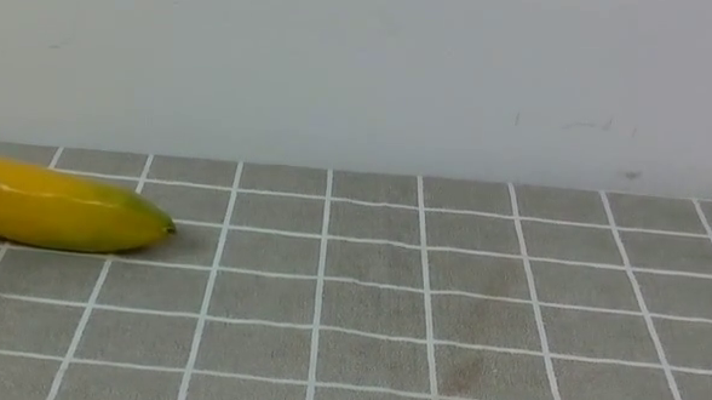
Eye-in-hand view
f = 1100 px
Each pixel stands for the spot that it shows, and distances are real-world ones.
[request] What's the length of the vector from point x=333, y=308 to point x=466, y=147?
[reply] 157 millimeters.
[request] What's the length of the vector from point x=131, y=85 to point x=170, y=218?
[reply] 108 millimeters.
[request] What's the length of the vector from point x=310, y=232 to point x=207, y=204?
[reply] 51 millimeters.
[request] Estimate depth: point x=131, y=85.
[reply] 540 millimeters.
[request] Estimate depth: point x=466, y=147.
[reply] 561 millimeters.
